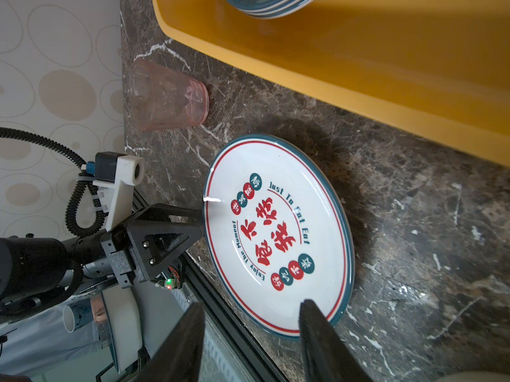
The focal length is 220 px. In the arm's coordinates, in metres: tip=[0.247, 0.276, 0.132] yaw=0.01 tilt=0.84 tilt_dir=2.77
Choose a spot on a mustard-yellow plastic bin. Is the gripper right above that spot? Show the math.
Mustard-yellow plastic bin: pixel (447, 69)
Spot straight below the gripper: (343, 243)
Offset right in the picture ≈ 0.045 m
Offset up in the picture ≈ 0.108 m
Picture right, in the arm's axes = (cos(yaw), sin(yaw)) = (cos(0.01), sin(0.01)) = (1.000, 0.010)
Picture up, in the arm's axes = (-sin(yaw), cos(yaw)) = (-0.010, 1.000)
Move = offset right × picture right + offset up × picture up = 0.045 × (1.000, 0.010) + 0.108 × (-0.010, 1.000) = (0.044, 0.108) m
Goal = tip + move = (0.247, 0.276) + (0.044, 0.108) = (0.291, 0.384) m
Length of the move = √(0.044² + 0.108²) = 0.117 m
Lined up (within 0.02 m)? 0.117 ≥ 0.02, so no
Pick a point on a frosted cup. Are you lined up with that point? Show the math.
Frosted cup: pixel (168, 97)
Spot straight below the gripper: (343, 243)
Offset right in the picture ≈ -0.188 m
Offset up in the picture ≈ 0.119 m
Picture right, in the arm's axes = (cos(yaw), sin(yaw)) = (cos(0.01), sin(0.01)) = (1.000, 0.010)
Picture up, in the arm's axes = (-sin(yaw), cos(yaw)) = (-0.010, 1.000)
Move = offset right × picture right + offset up × picture up = -0.188 × (1.000, 0.010) + 0.119 × (-0.010, 1.000) = (-0.189, 0.117) m
Goal = tip + move = (0.247, 0.276) + (-0.189, 0.117) = (0.058, 0.393) m
Length of the move = √((-0.189)² + 0.117²) = 0.222 m
Lined up (within 0.02 m)? 0.222 ≥ 0.02, so no
